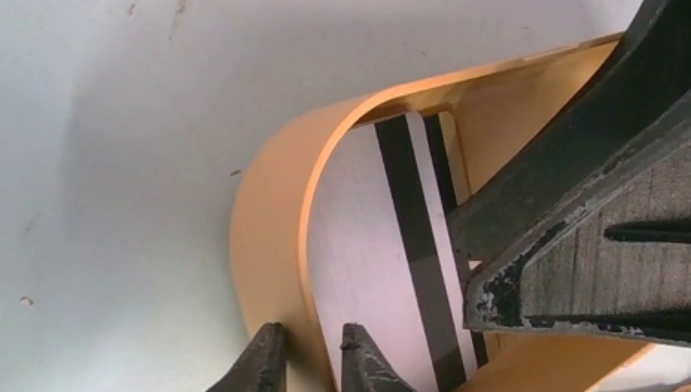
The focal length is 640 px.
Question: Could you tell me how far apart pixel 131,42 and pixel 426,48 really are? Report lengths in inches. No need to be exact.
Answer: Approx. 4 in.

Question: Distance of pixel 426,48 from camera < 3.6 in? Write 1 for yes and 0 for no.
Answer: 0

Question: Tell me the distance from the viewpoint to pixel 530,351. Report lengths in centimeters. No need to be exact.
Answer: Approx. 21 cm.

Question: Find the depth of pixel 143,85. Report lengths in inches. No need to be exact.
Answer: Approx. 6 in.

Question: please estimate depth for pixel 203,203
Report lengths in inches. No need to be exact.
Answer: Approx. 6 in.

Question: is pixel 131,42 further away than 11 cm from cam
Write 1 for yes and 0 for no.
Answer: 1

